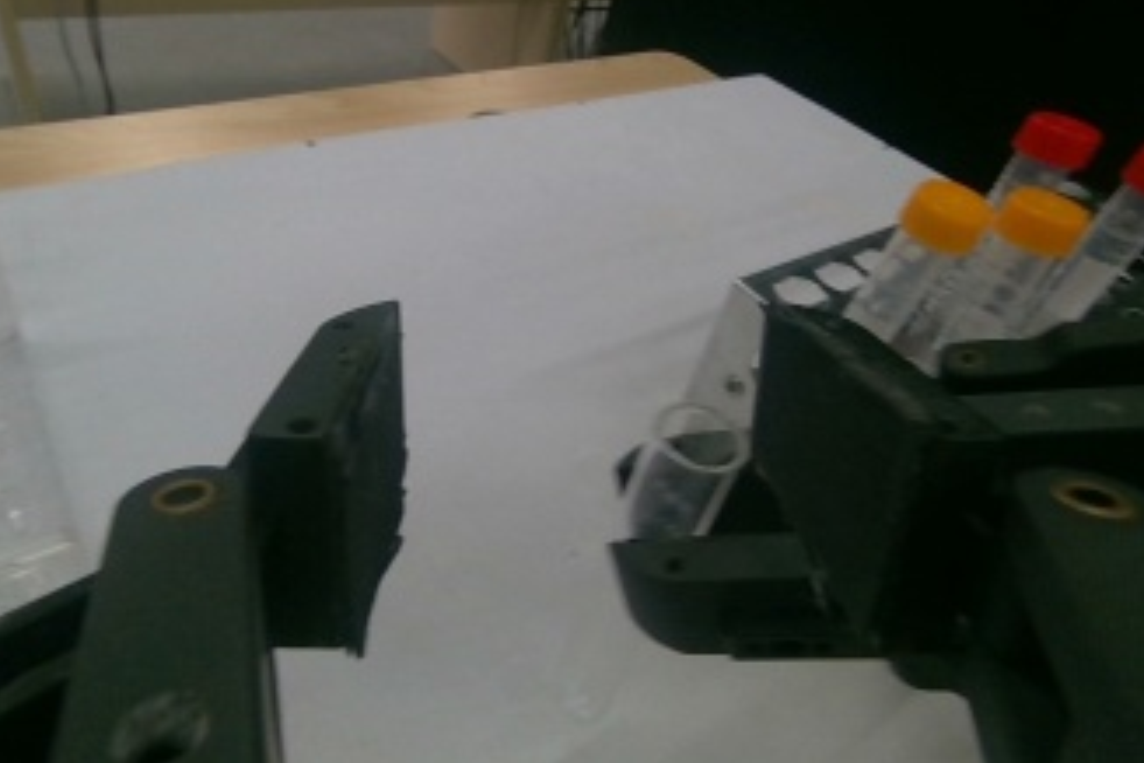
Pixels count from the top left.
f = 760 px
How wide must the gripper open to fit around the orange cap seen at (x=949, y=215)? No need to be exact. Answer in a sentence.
From the image, the width of the orange cap seen at (x=949, y=215) is estimated at 2 centimetres.
